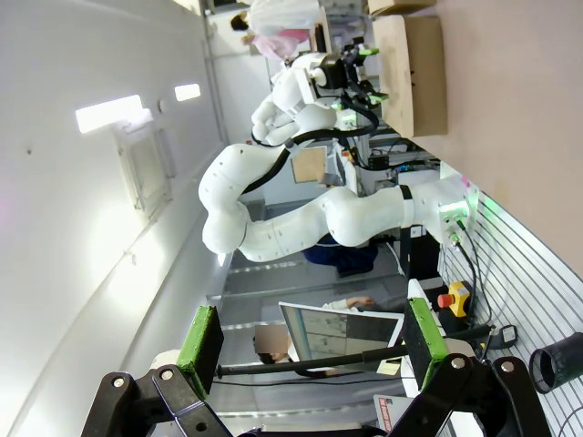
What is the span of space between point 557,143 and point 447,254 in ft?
2.533

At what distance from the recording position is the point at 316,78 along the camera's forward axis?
0.657 meters

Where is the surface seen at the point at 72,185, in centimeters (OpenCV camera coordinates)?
(-146.2, -26.2, 186.4)

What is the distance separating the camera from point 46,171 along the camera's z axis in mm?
1613

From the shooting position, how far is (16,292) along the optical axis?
4.303ft

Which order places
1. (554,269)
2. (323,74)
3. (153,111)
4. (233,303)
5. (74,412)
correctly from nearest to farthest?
1. (554,269)
2. (323,74)
3. (74,412)
4. (153,111)
5. (233,303)

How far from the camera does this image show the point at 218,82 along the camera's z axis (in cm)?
549.5

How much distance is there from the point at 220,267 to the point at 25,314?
3.397 meters

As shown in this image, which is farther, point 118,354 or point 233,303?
point 233,303

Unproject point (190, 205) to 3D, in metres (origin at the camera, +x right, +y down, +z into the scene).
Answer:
(-1.253, -0.239, 3.989)

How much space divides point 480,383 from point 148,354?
9.952 ft

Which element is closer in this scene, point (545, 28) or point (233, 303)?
point (545, 28)

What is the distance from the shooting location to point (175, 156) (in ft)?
11.759

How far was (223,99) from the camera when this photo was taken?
5.635 m

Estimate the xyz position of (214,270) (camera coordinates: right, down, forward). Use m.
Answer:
(-1.088, 0.653, 4.564)

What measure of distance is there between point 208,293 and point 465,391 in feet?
14.401

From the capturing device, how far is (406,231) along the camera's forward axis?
2.413 metres

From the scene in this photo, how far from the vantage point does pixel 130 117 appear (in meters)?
2.624

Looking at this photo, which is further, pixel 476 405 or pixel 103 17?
pixel 103 17

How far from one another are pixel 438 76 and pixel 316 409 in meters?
3.131

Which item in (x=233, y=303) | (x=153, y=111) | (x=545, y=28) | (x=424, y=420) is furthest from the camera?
(x=233, y=303)

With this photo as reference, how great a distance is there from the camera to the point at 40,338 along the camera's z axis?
143.1 cm

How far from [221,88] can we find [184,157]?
2.335 metres
